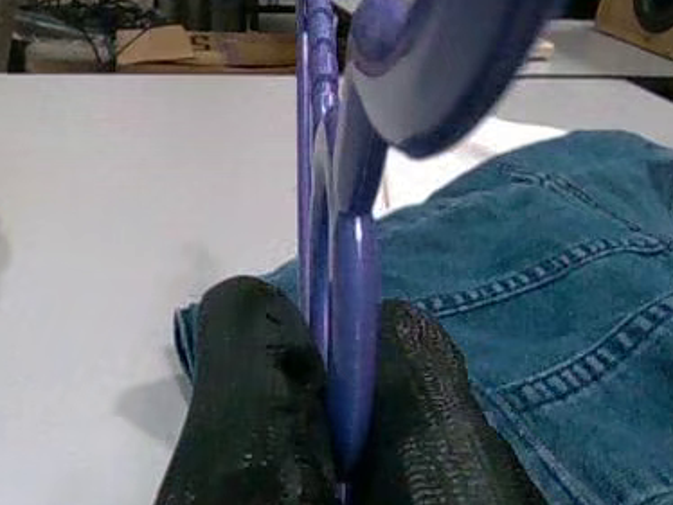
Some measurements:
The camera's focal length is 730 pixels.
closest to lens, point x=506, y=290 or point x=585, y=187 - point x=506, y=290
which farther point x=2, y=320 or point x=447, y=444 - point x=2, y=320
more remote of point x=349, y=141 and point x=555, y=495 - point x=555, y=495
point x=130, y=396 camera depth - 29.0 centimeters
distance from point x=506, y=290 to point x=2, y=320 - 22.4 centimeters
